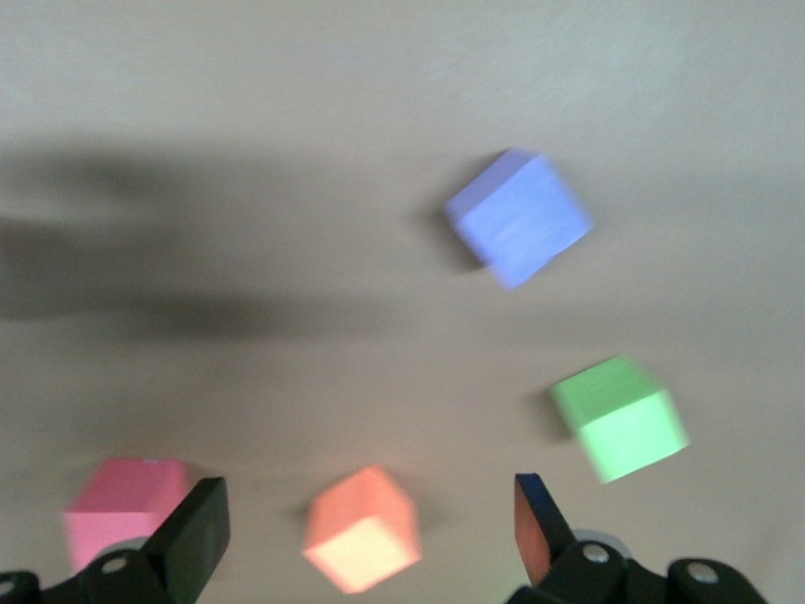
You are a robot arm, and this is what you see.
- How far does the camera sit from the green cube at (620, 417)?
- It's about 0.345 m away.
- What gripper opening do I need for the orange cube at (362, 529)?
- 0.102 m wide.
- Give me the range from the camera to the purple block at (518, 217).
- It's 0.290 m away.
